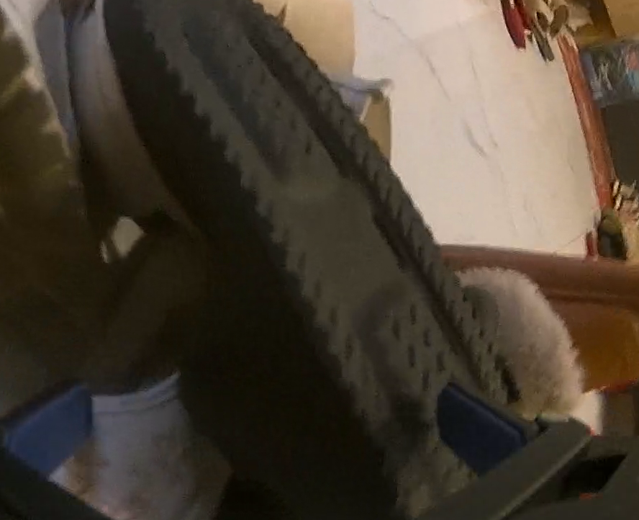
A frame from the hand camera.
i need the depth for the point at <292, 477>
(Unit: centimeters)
14.5
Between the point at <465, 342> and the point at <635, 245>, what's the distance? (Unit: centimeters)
189.2
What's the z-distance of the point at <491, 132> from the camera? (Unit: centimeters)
75.0
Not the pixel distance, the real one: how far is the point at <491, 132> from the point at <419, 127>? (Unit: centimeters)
26.4
